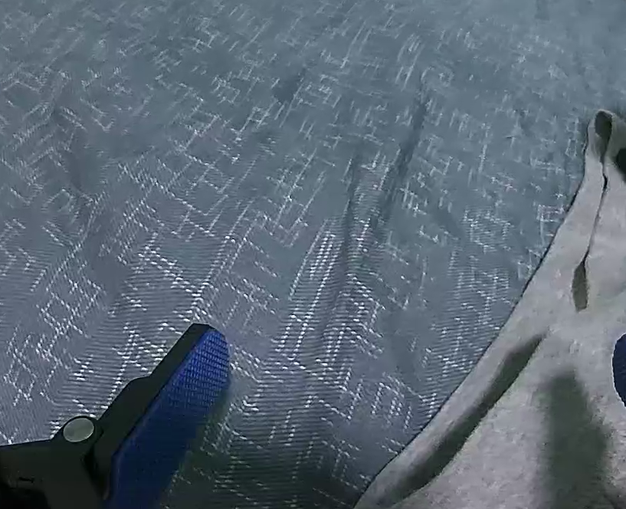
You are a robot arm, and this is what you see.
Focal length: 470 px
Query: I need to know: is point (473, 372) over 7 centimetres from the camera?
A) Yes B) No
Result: A)
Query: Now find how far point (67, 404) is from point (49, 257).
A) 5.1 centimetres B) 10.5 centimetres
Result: A)
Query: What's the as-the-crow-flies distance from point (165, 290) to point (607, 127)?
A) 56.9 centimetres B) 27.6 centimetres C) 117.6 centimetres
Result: B)
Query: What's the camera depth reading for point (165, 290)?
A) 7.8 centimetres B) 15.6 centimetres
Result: B)
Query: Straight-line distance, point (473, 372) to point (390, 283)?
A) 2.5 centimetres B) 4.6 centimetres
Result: B)
